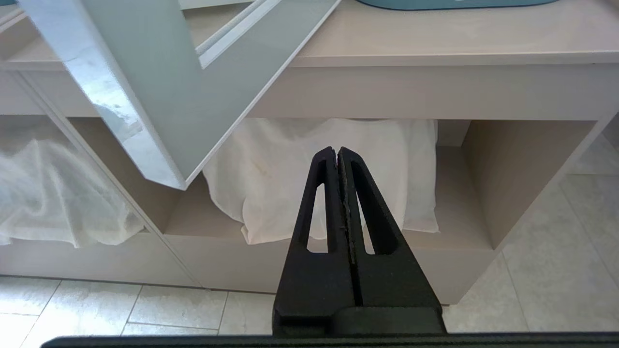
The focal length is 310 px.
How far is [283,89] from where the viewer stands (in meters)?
0.423

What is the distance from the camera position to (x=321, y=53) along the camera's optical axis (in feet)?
1.250

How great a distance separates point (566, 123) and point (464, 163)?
382 millimetres

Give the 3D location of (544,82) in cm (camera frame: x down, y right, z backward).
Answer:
(-11.4, 28.9, -38.6)

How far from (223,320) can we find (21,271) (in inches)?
30.26

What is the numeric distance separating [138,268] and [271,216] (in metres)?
0.567

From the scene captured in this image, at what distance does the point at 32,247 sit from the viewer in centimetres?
93.7

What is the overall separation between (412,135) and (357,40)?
272 mm

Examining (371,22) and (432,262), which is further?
(432,262)

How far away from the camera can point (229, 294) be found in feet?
3.572

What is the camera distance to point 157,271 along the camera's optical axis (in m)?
1.005

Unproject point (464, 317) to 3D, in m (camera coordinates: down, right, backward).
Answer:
(0.476, 0.511, -1.037)

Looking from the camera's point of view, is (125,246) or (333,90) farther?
(125,246)

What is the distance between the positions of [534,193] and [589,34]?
0.307 metres

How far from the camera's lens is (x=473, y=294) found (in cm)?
107.5

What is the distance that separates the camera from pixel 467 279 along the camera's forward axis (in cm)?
86.3

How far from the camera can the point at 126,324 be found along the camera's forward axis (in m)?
1.057

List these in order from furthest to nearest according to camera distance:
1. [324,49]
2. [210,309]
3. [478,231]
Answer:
[210,309] → [478,231] → [324,49]

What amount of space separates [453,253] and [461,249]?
24mm

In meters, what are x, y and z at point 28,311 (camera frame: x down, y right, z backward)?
(0.488, -1.007, -1.106)

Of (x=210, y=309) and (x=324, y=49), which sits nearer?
(x=324, y=49)

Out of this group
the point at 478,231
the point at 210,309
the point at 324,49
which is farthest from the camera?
the point at 210,309

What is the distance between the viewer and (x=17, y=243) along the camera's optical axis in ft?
3.039
